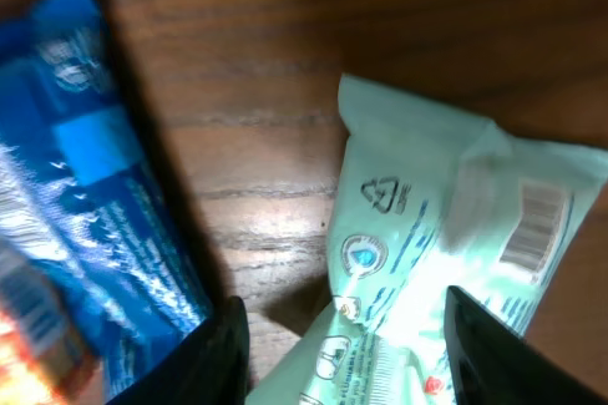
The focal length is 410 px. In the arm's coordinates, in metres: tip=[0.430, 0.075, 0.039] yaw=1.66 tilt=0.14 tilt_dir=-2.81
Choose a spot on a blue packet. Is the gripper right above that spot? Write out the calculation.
Blue packet: pixel (46, 170)
Where the gripper would land: (337, 283)
Gap right in the picture ≈ -0.076 m
Gap up in the picture ≈ 0.032 m
Picture right, in the arm's axes = (cos(yaw), sin(yaw)) = (cos(1.66), sin(1.66)) = (-0.089, 0.996)
Picture up, in the arm's axes = (-sin(yaw), cos(yaw)) = (-0.996, -0.089)
Move = gap right × picture right + gap up × picture up = -0.076 × (-0.089, 0.996) + 0.032 × (-0.996, -0.089) = (-0.025, -0.079) m
New position = tip + move = (0.430, 0.075) + (-0.025, -0.079) = (0.405, -0.004) m
Distance to move = √((-0.025)² + (-0.079)²) = 0.083 m
Lined up (within 0.02 m)? 0.083 ≥ 0.02, so no
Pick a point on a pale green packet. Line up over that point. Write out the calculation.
Pale green packet: pixel (465, 198)
Where the gripper would land: (337, 283)
Gap right in the picture ≈ 0.035 m
Gap up in the picture ≈ 0.023 m
Picture right, in the arm's axes = (cos(yaw), sin(yaw)) = (cos(1.66), sin(1.66)) = (-0.089, 0.996)
Picture up, in the arm's axes = (-sin(yaw), cos(yaw)) = (-0.996, -0.089)
Move = gap right × picture right + gap up × picture up = 0.035 × (-0.089, 0.996) + 0.023 × (-0.996, -0.089) = (-0.026, 0.033) m
New position = tip + move = (0.430, 0.075) + (-0.026, 0.033) = (0.404, 0.108) m
Distance to move = √((-0.026)² + 0.033²) = 0.042 m
Lined up before the move (within 0.02 m)? 0.042 ≥ 0.02, so no
